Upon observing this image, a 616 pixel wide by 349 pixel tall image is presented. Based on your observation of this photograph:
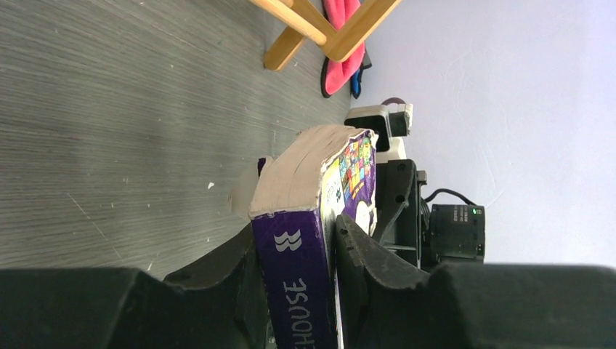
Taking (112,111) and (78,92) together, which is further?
(112,111)

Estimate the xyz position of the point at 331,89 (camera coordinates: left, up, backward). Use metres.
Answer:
(-0.049, 0.179, -0.644)

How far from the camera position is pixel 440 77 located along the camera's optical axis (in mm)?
762

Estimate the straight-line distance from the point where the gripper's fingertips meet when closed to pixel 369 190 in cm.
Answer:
6.2

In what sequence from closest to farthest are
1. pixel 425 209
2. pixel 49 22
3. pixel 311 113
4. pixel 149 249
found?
1. pixel 49 22
2. pixel 149 249
3. pixel 425 209
4. pixel 311 113

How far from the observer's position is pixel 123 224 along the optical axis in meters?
0.260

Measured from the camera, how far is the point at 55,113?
0.685ft

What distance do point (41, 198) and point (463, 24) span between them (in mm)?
855

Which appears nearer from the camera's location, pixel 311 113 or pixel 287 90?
pixel 287 90

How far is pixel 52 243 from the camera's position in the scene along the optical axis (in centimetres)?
21.3

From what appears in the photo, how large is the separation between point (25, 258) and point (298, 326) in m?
0.202

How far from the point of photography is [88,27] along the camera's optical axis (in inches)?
8.78

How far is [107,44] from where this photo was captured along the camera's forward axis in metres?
0.236

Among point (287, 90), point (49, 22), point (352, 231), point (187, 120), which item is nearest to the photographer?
point (352, 231)

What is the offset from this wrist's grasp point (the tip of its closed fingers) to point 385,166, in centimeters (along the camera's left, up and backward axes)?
(-7.2, 2.6, -13.3)

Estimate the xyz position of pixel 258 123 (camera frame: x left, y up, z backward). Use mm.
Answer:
(69, 73, -436)

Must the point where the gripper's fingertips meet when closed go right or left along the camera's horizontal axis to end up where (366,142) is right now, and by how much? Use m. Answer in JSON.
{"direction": "right", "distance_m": 0.036}

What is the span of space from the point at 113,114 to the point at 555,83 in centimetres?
82.4

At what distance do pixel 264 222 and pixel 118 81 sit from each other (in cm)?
22.2

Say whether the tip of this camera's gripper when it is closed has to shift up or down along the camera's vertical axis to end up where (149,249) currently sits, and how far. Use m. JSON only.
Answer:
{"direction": "down", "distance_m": 0.049}

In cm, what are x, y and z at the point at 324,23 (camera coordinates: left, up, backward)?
(-2.1, 19.1, -39.1)

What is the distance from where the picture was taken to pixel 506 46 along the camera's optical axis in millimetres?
708

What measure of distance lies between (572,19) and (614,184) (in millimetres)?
355

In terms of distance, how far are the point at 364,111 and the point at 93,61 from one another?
22.6cm

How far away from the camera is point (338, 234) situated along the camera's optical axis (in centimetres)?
10.7

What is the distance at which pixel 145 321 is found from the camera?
34 mm

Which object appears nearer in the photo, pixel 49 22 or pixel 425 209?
pixel 49 22
